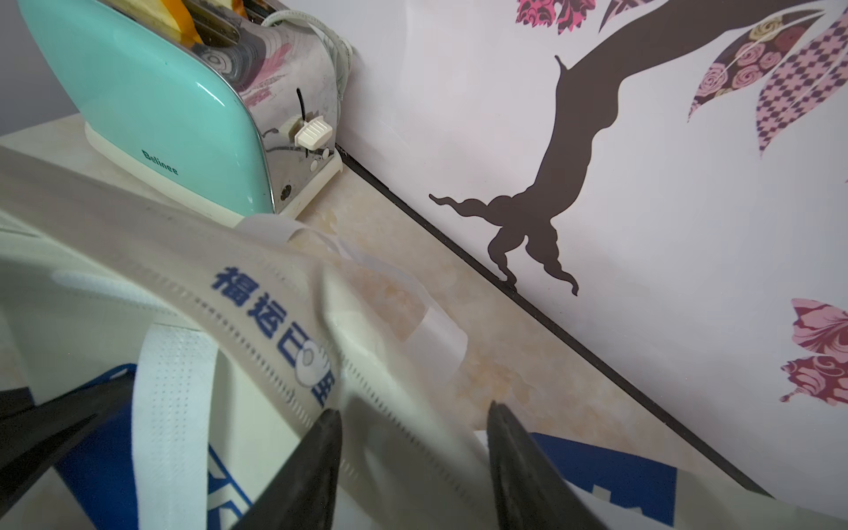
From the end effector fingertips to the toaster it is 29 centimetres.
